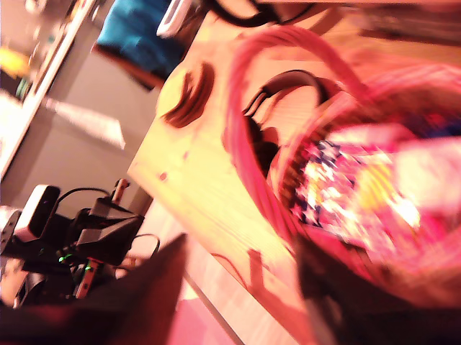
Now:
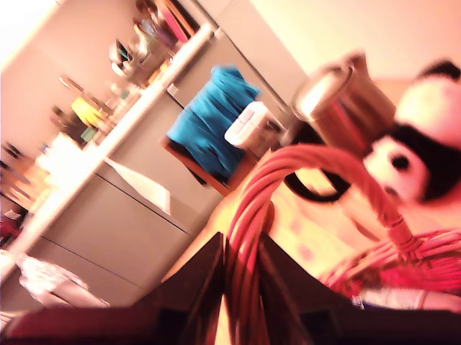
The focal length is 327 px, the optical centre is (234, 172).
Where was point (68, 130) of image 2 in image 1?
[1, 86]
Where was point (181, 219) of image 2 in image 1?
hidden
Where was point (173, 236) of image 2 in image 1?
hidden
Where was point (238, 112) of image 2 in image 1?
[164, 3]
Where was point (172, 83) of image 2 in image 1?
[95, 5]
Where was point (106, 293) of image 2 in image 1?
hidden
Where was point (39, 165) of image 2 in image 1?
out of view
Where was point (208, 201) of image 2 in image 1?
hidden
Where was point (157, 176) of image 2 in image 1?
[108, 114]
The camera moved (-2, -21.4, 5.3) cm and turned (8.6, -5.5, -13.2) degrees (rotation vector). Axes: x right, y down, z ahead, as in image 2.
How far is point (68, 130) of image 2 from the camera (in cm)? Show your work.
In image 1: (1, 86)
Lens distortion: small
Corrected for the turn = (1, 86) rotated by (-8.6, 5.5, 13.2) degrees = (70, 97)
Parallax in y = 97 - 130 = -33 px
Pixels from centre = 97 - 172 = -75 px
Depth = (focal length · move down - pixels from centre · move ahead) / parallax = (327 · (-21.4) - (-75) · 5.3) / (-33) = (-6997.8 - (-397.5)) / (-33) = -6600.3 / (-33) = 200.0 cm
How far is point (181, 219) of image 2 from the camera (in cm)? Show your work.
In image 1: hidden, so can't triangulate
Depth ≈ 218.4 cm
